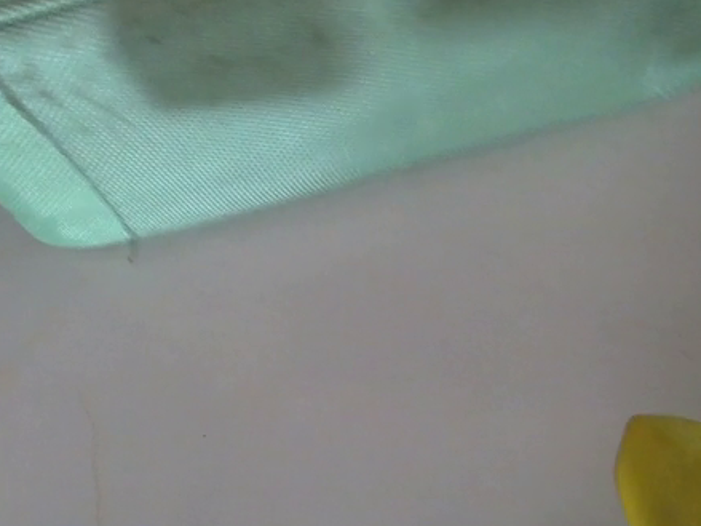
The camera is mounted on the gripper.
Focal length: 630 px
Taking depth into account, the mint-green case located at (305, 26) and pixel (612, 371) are 4 in apart.
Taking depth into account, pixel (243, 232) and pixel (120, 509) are 3 in apart.
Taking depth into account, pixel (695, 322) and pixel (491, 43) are 3 in apart.
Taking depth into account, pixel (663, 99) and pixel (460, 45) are 3 in apart.
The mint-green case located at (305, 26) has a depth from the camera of 5 in.
